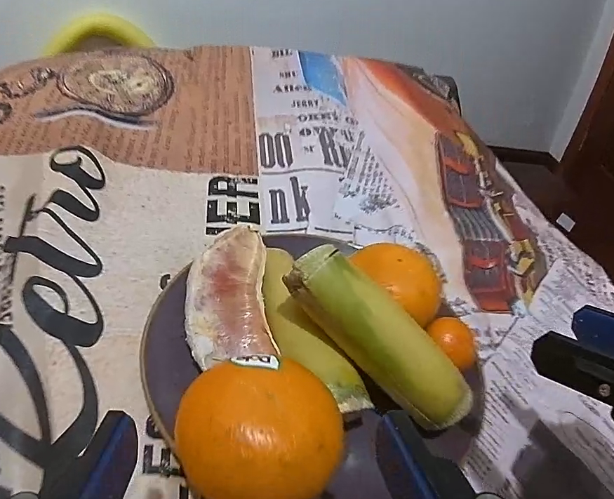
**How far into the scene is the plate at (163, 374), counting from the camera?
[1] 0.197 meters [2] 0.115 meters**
[1]

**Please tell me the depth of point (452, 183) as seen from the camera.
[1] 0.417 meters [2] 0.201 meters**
[1]

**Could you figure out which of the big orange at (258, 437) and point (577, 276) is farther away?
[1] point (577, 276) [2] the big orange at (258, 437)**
[1]

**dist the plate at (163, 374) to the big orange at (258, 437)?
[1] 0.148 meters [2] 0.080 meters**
[2]

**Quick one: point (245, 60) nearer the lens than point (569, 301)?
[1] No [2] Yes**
[1]

